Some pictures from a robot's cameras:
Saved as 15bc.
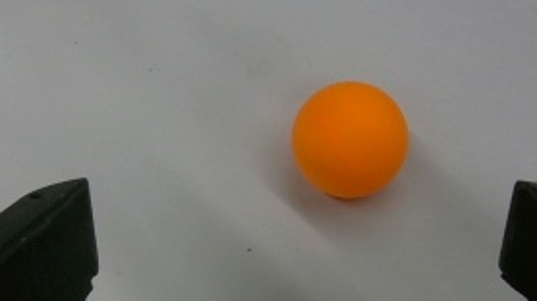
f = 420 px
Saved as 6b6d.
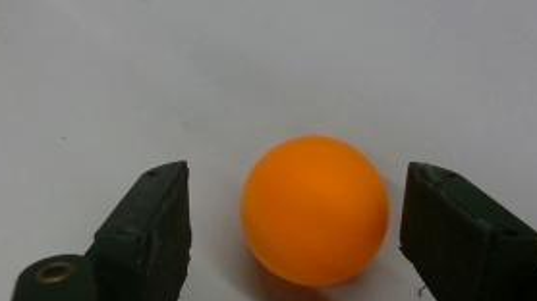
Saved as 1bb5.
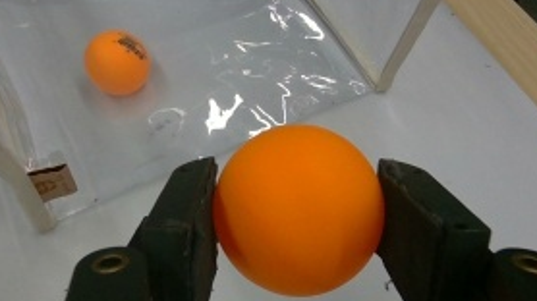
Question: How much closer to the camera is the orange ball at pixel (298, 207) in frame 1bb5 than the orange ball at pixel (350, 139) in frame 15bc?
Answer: 52 millimetres.

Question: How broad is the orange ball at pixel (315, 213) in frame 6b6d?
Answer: 37 millimetres.

